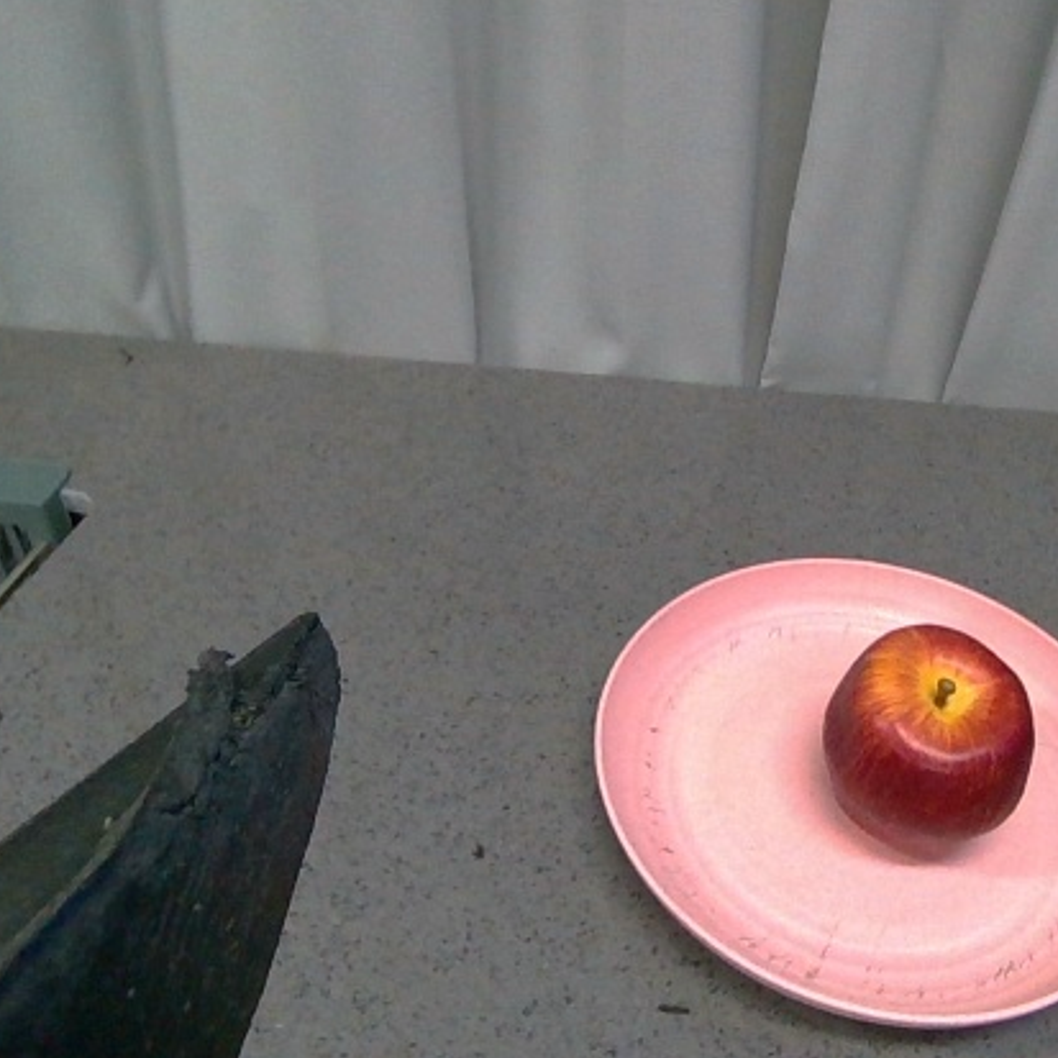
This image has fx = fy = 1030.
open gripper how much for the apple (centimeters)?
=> about 7.6 centimetres
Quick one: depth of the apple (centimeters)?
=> about 37.0 centimetres
